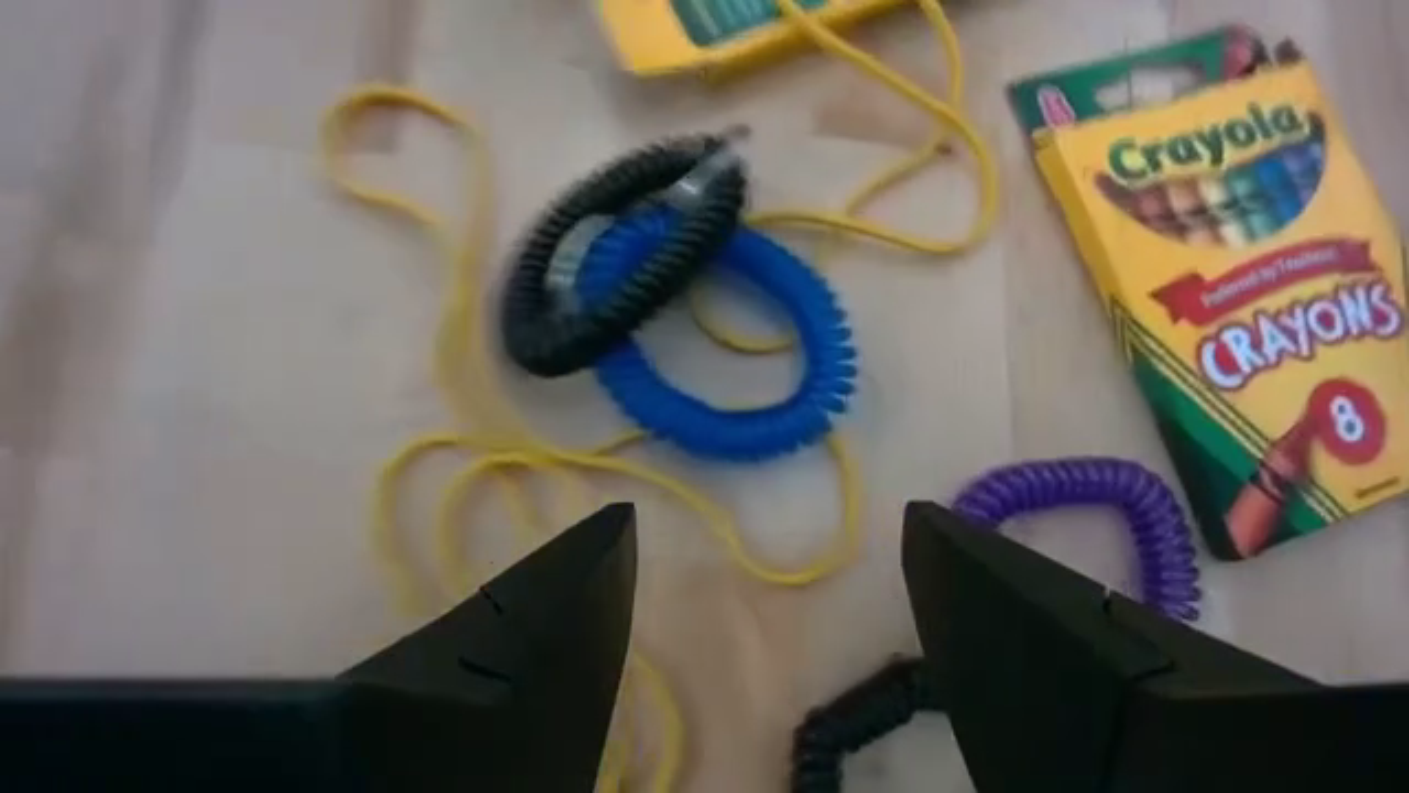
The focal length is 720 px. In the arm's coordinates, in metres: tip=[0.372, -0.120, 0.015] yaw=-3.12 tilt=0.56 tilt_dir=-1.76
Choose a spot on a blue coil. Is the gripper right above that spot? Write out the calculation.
Blue coil: at (745, 437)
Spot straight below the gripper: (743, 531)
Error right in the picture ≈ -0.002 m
Error up in the picture ≈ 0.017 m
Picture right, in the arm's axes = (cos(yaw), sin(yaw)) = (cos(-3.12), sin(-3.12)) = (-1.000, -0.022)
Picture up, in the arm's axes = (-sin(yaw), cos(yaw)) = (0.022, -1.000)
Move = error right × picture right + error up × picture up = -0.002 × (-1.000, -0.022) + 0.017 × (0.022, -1.000) = (0.002, -0.017) m
New position = tip + move = (0.372, -0.120) + (0.002, -0.017) = (0.374, -0.137) m
Distance to move = √(0.002² + (-0.017)²) = 0.017 m
Lined up (within 0.02 m)? 0.017 < 0.02, so yes
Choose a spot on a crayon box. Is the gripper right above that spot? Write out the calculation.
Crayon box: at (1229, 223)
Spot straight below the gripper: (743, 531)
Error right in the picture ≈ 0.105 m
Error up in the picture ≈ 0.065 m
Picture right, in the arm's axes = (cos(yaw), sin(yaw)) = (cos(-3.12), sin(-3.12)) = (-1.000, -0.022)
Picture up, in the arm's axes = (-sin(yaw), cos(yaw)) = (0.022, -1.000)
Move = error right × picture right + error up × picture up = 0.105 × (-1.000, -0.022) + 0.065 × (0.022, -1.000) = (-0.104, -0.067) m
New position = tip + move = (0.372, -0.120) + (-0.104, -0.067) = (0.268, -0.187) m
Distance to move = √((-0.104)² + (-0.067)²) = 0.124 m
Lined up (within 0.02 m)? 0.124 ≥ 0.02, so no
